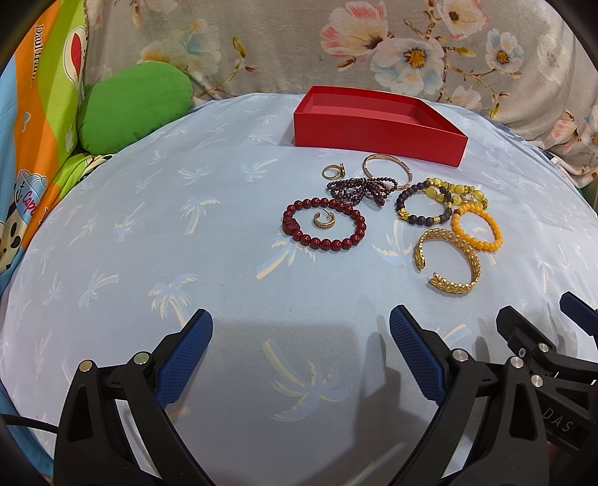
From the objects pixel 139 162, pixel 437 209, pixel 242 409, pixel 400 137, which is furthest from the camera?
pixel 139 162

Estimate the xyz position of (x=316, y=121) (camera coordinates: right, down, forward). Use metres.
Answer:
(0.021, -0.148, 0.252)

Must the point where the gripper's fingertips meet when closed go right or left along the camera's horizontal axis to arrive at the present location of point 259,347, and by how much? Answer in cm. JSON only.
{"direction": "left", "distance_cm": 2.1}

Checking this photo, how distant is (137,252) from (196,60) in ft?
2.023

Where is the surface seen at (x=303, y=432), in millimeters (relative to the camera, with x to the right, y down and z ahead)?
(2, 92, 83)

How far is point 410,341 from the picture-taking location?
0.280 ft

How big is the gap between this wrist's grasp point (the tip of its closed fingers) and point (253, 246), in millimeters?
58

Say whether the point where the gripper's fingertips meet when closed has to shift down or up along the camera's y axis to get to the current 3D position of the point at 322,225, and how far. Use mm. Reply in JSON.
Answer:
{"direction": "up", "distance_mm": 48}

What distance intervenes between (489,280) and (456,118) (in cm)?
48.3

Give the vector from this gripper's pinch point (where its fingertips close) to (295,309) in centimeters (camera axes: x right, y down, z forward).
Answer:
(-0.2, 0.5, 0.2)

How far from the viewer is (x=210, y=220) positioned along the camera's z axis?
18.7 centimetres

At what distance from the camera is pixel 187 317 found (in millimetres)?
127

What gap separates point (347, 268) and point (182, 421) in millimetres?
141

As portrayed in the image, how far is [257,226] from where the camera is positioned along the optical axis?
181mm

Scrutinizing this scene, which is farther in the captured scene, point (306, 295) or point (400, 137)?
point (400, 137)

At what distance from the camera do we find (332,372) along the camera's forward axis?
10.6cm

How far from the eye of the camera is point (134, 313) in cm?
12.5

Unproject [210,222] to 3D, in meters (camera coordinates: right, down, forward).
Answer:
(-0.076, -0.017, 0.185)

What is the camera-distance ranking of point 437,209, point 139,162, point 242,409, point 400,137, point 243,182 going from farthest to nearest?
point 139,162, point 400,137, point 243,182, point 437,209, point 242,409

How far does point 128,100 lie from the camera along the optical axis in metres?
0.344

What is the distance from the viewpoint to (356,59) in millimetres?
450

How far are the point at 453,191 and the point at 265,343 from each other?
0.244 metres

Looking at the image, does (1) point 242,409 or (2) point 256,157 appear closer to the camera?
(1) point 242,409

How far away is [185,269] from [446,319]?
0.182 m

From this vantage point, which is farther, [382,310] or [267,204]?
[267,204]

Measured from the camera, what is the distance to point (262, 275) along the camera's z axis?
14.9 centimetres

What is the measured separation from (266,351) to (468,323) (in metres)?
0.130
